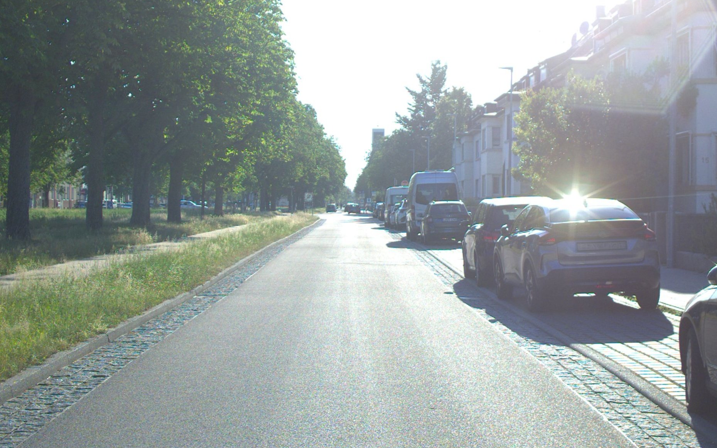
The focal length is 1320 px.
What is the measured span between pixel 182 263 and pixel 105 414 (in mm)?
16245

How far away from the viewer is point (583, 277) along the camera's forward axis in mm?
17431

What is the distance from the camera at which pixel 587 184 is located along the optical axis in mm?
37564

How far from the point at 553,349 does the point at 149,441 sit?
650 cm

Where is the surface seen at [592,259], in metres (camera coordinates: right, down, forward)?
(3.12, 0.47, 17.60)

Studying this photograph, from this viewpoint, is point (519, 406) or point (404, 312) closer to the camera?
point (519, 406)

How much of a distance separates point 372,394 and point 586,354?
3.81m

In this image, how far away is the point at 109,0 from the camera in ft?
112

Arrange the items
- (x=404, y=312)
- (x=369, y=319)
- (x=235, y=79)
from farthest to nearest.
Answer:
(x=235, y=79) > (x=404, y=312) > (x=369, y=319)

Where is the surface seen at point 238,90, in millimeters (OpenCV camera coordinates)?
(-4505, -4989, 49704)

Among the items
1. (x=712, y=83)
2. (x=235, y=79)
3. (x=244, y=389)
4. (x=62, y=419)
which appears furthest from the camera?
(x=235, y=79)

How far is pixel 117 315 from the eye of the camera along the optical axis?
15.9 metres

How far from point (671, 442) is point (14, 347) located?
5.52m

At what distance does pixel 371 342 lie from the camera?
14.1 meters

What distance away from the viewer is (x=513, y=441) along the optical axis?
8.43m

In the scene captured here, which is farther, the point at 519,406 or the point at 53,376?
the point at 53,376

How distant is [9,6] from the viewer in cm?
2412

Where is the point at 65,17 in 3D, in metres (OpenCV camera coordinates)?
(-7.63, -5.34, 34.37)

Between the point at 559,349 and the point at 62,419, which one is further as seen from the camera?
the point at 559,349

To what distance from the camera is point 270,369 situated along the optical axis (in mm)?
11870

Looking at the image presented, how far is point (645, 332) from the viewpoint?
607 inches

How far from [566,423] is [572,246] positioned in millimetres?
8421

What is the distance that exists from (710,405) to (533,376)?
264 cm
